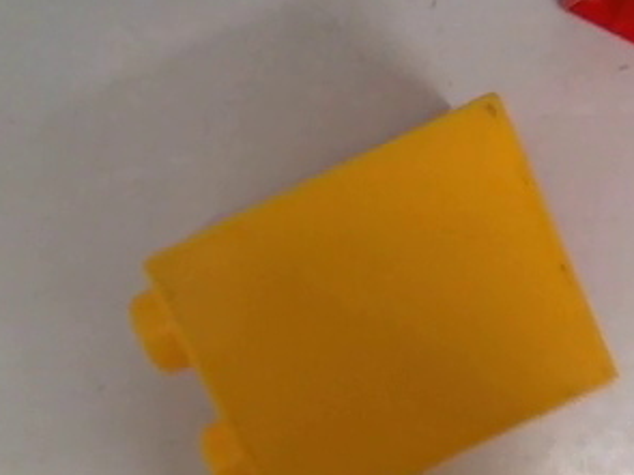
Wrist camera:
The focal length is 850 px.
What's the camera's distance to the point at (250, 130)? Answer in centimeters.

11.3 cm

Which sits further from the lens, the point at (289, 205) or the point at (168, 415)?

the point at (168, 415)

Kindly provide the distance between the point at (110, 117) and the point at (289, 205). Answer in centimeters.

4.1 cm

